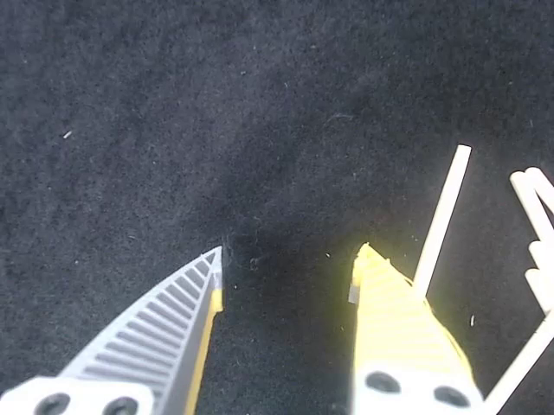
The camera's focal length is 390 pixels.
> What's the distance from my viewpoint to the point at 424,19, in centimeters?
14.1
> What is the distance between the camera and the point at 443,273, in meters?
0.152
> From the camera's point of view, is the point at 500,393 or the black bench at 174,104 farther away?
point at 500,393
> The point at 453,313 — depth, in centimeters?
15.5
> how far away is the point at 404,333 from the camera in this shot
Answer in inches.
3.5
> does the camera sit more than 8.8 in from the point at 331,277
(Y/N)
N.
